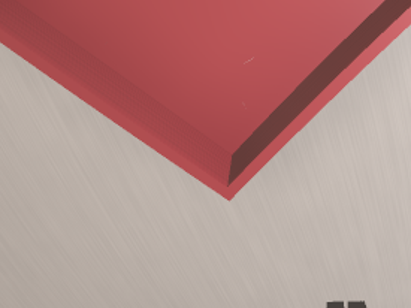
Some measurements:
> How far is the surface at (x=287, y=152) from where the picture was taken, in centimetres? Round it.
Somewhere near 25 cm.
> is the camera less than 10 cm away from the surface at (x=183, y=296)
No
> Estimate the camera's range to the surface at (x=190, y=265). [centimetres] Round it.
29 cm from the camera.
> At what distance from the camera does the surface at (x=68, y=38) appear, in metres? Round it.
Estimated at 0.23 m.
